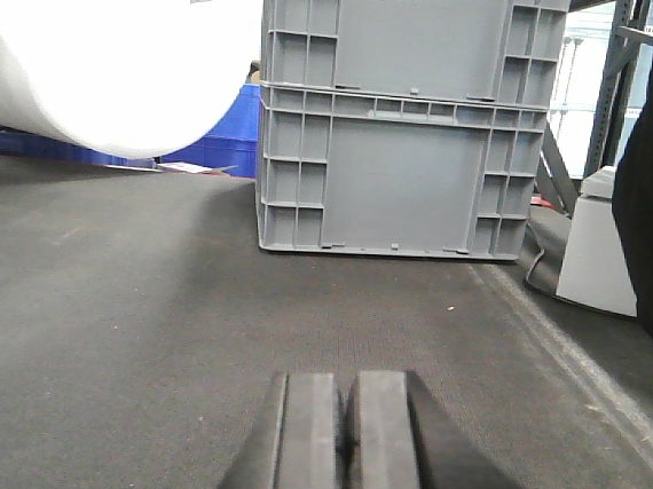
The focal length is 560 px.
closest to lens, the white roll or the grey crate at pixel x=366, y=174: the grey crate
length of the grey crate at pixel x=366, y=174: 15.8 in
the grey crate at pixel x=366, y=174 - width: 9.0 in
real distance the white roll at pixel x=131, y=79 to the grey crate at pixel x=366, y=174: 26.0 in
